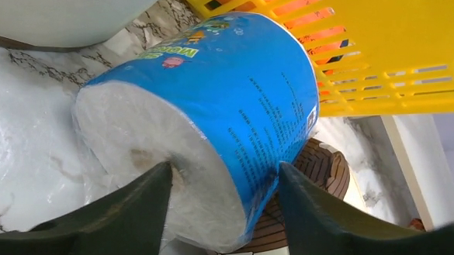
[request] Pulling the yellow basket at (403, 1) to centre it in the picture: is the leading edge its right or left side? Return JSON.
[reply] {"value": "left"}
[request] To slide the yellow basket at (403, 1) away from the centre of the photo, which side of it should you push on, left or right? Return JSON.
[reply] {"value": "left"}
